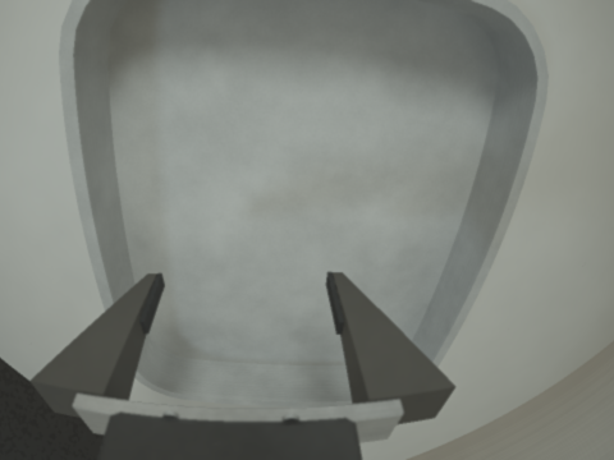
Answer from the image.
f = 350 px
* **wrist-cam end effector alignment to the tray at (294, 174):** Right: 0.026 m; up: 0.033 m
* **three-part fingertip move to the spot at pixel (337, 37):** Right: 0.045 m; up: 0.106 m; forward: 0.049 m
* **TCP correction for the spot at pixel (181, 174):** Left: 0.036 m; up: 0.033 m
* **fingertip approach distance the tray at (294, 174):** 0.049 m
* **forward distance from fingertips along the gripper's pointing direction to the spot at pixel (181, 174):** 0.050 m
